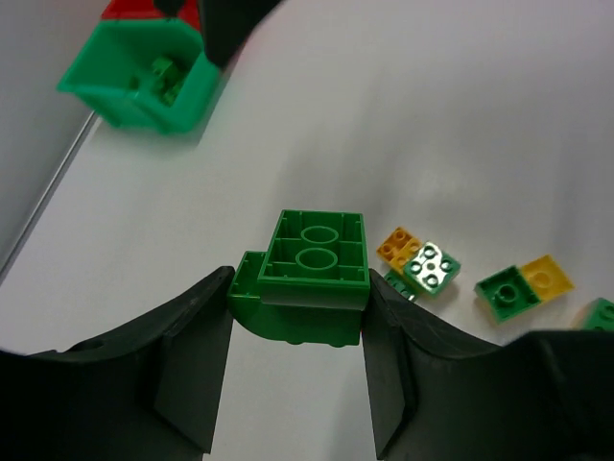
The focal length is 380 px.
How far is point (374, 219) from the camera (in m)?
0.359
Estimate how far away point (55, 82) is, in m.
0.553
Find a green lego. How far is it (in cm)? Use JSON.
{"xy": [506, 290], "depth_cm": 27.1}
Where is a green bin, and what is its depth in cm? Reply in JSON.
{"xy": [111, 76], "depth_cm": 52.2}
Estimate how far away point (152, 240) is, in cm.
43.0
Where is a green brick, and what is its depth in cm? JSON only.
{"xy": [432, 269], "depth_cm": 28.1}
